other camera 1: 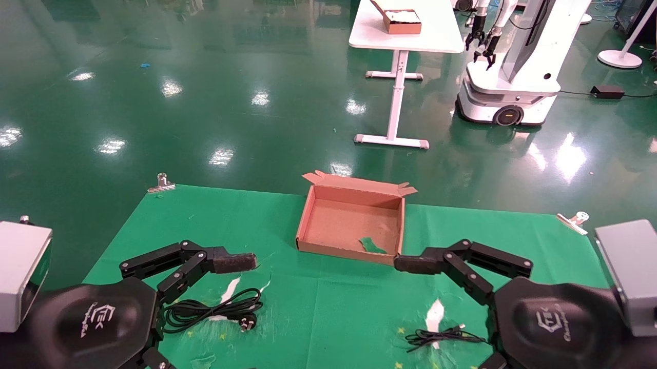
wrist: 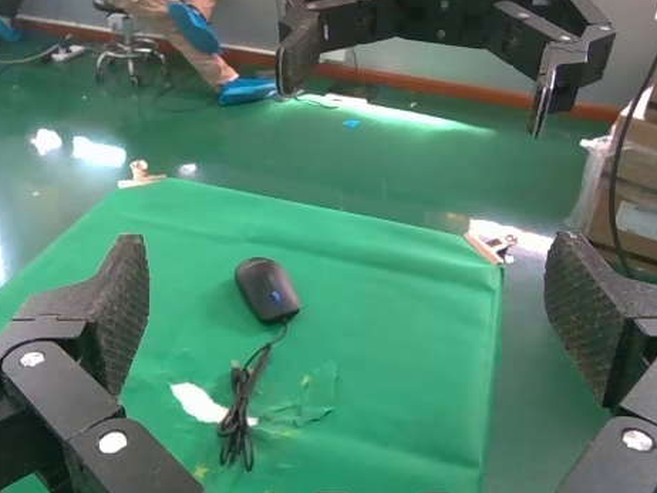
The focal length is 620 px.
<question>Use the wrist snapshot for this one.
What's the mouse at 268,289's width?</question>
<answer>59 mm</answer>
